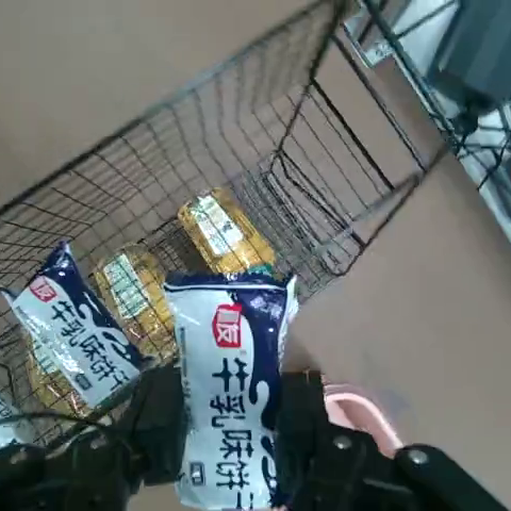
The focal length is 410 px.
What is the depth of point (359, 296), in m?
0.637
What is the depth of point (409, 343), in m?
0.645
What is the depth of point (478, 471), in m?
0.656
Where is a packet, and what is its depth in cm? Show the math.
Pixel: (82, 345)
Edge pixels: (33, 277), (112, 393)
Span in the image = √((112 − 33)² + (393 − 277)²) = 140 px
Actual span ≈ 8.1 cm
Distance from the camera = focal length × actual span / span in the image = 410 × 8.1 / 140 = 23.7 cm
